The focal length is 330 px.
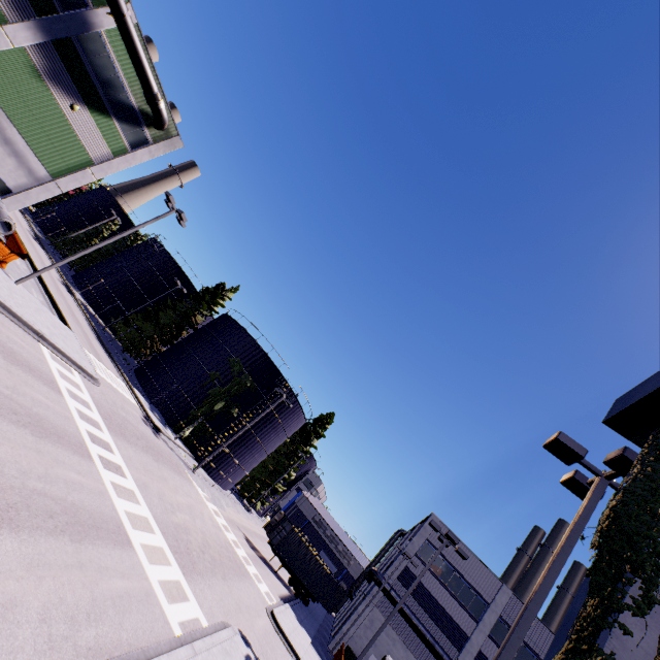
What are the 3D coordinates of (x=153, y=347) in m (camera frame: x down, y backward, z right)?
(2.06, -40.03, -21.45)

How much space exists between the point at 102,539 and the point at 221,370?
26863 mm

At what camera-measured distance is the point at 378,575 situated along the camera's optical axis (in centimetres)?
3067

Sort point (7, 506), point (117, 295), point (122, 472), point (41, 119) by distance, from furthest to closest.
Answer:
point (117, 295) → point (41, 119) → point (122, 472) → point (7, 506)

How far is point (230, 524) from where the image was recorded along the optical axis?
92.2ft

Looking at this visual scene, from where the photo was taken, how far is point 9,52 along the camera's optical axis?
19.3 m

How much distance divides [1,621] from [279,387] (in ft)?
103

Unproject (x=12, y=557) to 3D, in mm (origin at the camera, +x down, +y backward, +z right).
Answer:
(4441, -6445, -6194)

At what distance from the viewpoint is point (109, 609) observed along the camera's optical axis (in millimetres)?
7867

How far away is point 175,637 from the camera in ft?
30.7

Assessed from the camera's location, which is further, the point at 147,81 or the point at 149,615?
the point at 147,81

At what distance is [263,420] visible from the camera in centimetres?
3700

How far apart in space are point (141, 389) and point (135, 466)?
20.1m

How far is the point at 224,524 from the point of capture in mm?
25875

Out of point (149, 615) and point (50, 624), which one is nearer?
point (50, 624)

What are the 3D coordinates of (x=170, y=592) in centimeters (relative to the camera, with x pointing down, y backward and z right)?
(878, -1104, -533)

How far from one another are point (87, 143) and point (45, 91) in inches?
135

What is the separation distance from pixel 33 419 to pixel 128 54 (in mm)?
24444

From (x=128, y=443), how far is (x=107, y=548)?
9.57m

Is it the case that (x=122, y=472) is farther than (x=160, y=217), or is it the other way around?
(x=160, y=217)

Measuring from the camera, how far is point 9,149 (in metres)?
21.6

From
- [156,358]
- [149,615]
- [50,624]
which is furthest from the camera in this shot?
[156,358]

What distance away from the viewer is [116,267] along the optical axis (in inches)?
1817
